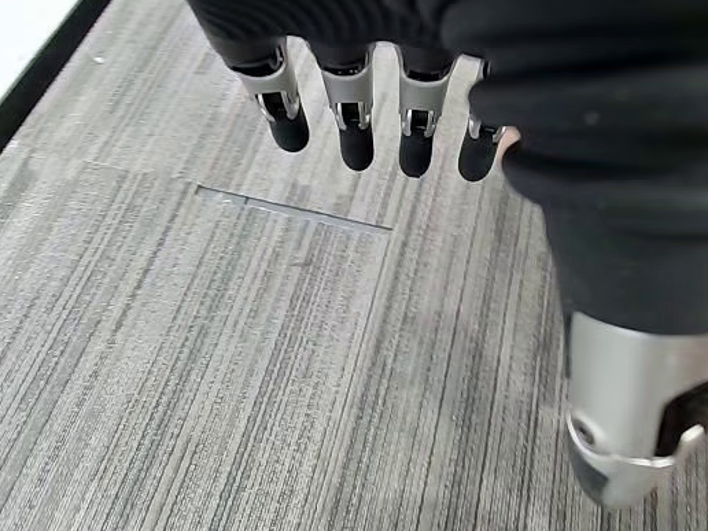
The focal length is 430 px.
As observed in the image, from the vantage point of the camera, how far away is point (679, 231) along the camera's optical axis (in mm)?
51

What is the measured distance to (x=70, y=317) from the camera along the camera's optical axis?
0.61 metres

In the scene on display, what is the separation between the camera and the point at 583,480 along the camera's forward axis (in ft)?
0.29

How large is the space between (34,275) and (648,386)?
75.5cm

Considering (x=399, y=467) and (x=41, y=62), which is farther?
(x=41, y=62)

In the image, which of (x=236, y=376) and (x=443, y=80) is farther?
(x=236, y=376)

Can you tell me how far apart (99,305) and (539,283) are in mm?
603

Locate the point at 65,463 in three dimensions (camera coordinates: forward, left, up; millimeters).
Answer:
(535, 338, -233)

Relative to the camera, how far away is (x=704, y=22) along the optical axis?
43mm

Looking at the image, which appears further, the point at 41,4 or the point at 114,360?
the point at 41,4

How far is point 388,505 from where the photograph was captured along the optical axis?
488mm

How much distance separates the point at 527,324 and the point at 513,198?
0.20 m

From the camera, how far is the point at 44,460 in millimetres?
537

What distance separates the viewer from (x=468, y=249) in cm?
60.9

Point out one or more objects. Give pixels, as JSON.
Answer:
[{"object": "grey carpet", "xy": [210, 357]}]

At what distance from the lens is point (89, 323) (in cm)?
60.5

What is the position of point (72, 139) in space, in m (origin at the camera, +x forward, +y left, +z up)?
(0.737, 0.452, 0.204)

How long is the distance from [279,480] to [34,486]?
0.28 metres
